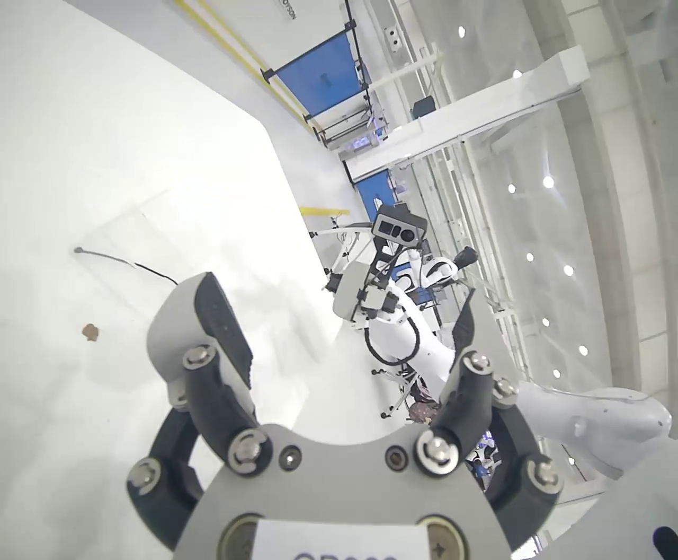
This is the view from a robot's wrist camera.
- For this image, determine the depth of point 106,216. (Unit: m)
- roughly 0.22 m
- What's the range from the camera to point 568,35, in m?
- roughly 2.64 m
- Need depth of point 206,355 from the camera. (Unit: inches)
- roughly 3 in
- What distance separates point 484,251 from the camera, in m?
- roughly 5.56 m
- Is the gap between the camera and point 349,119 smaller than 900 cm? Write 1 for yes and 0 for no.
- 1
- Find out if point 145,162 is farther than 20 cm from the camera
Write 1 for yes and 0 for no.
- 1
